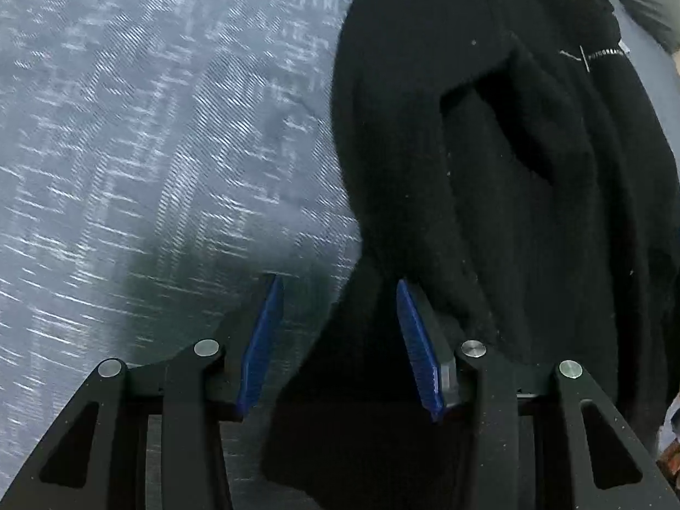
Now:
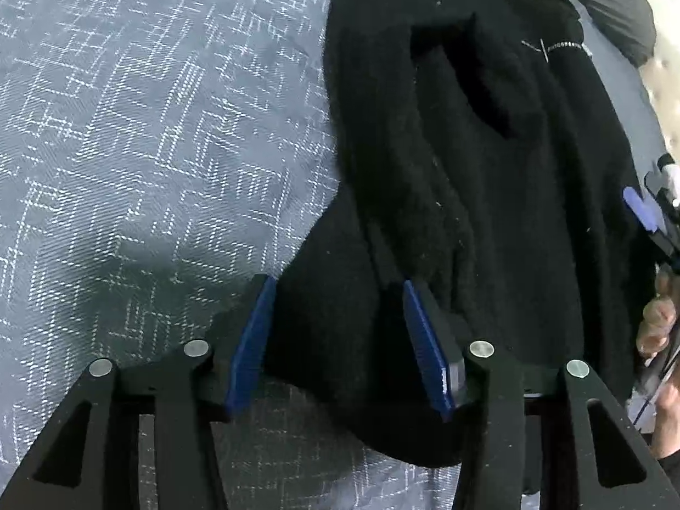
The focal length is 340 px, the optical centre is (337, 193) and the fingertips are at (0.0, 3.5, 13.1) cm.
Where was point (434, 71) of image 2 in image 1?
[464, 114]
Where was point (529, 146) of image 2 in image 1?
[575, 186]
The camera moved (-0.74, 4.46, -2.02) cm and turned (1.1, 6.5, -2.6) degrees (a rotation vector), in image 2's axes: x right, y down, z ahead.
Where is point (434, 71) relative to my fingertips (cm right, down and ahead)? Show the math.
Same point in image 1: (464, 114)
Lens distortion: too large to triangulate
Estimated depth ≈ 18.8 cm
Right of the camera ≈ 5.8 cm
Down from the camera ≈ -7.3 cm
From the fingertips = (right, down, depth) - fingertips = (5.8, -7.3, 18.8) - (0.0, 3.5, 13.1) = (5.8, -10.8, 5.7) cm
Would the fingertips close on that exact spot? no
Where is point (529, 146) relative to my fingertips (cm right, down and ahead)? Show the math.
Same point in image 1: (575, 186)
Lens distortion: too large to triangulate
Estimated depth ≈ 21.4 cm
Right of the camera ≈ 13.8 cm
Down from the camera ≈ -3.4 cm
From the fingertips = (right, down, depth) - fingertips = (13.8, -3.4, 21.4) - (0.0, 3.5, 13.1) = (13.8, -6.9, 8.3) cm
Would the fingertips close on that exact spot? no
